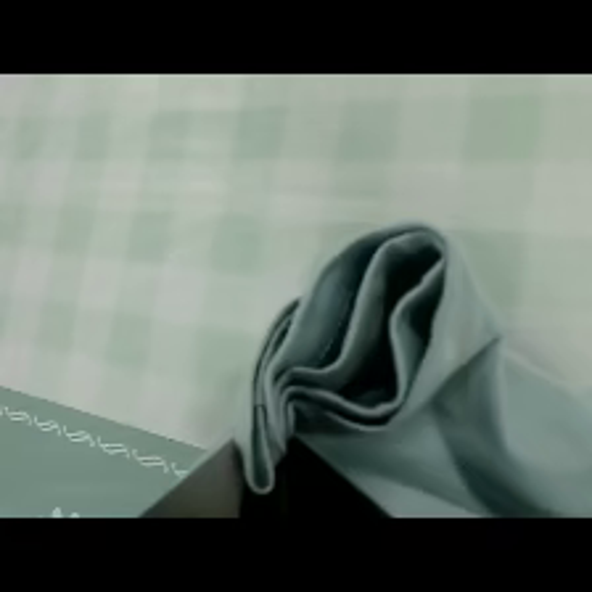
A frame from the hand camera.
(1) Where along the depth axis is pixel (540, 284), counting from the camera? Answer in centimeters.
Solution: I'd estimate 29.3 cm.
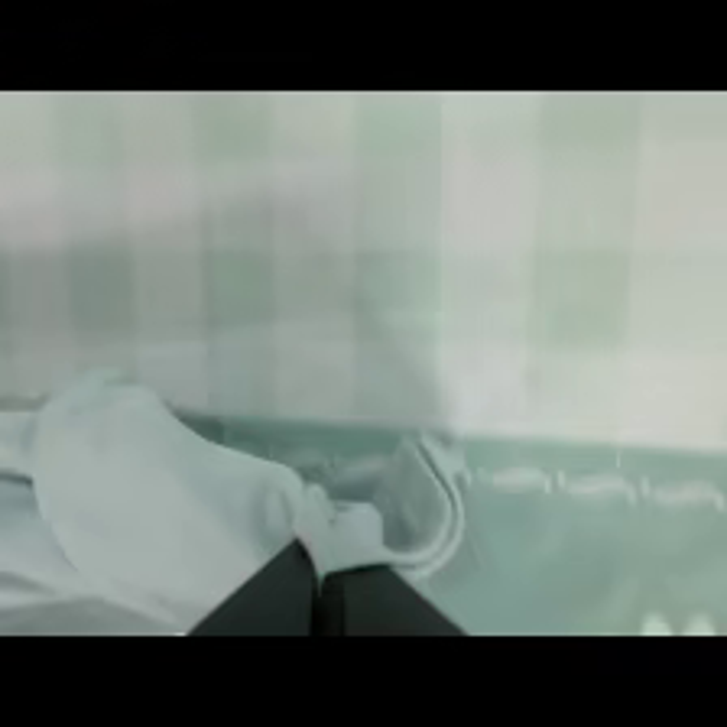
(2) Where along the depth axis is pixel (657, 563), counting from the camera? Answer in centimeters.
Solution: I'd estimate 34.1 cm.
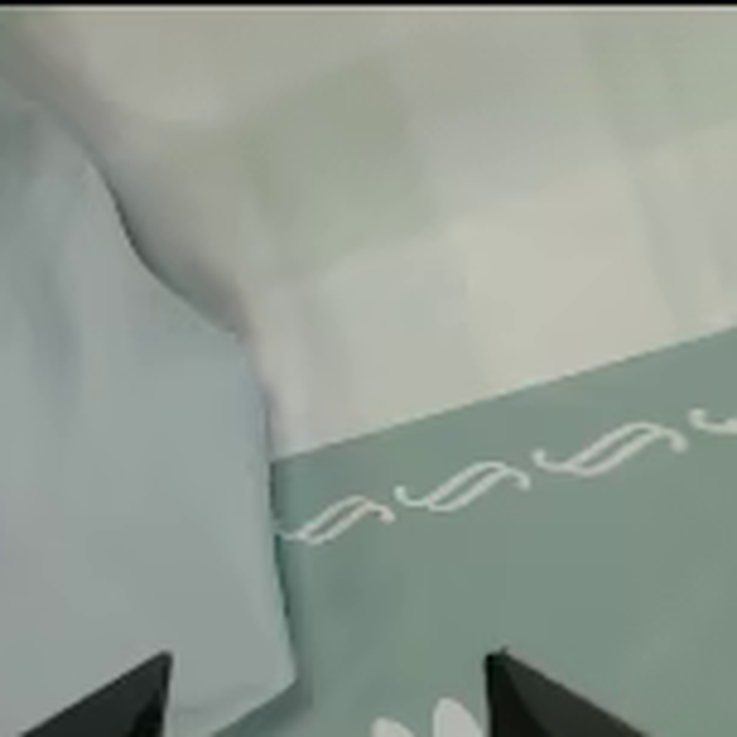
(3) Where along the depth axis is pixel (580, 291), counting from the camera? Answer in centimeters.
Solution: I'd estimate 26.0 cm.
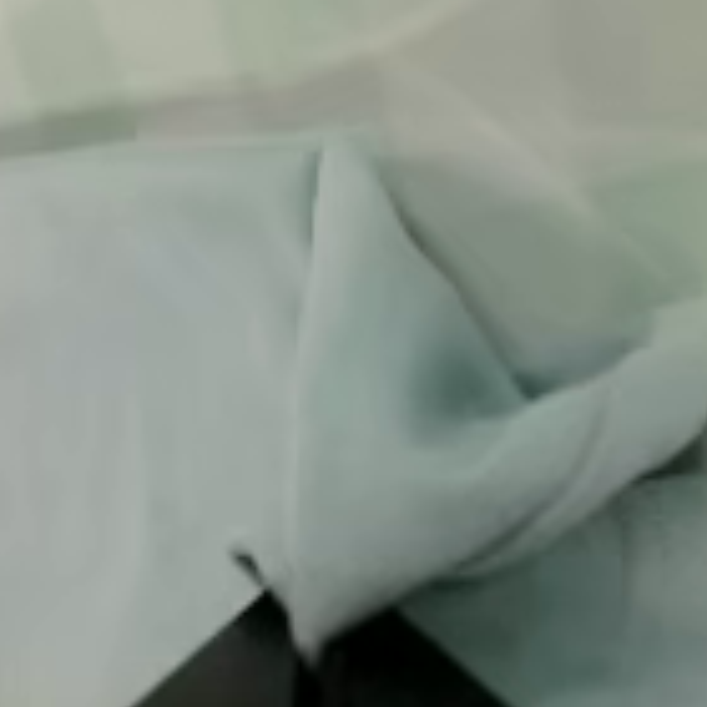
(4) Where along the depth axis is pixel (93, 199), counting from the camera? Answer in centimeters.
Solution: I'd estimate 28.4 cm.
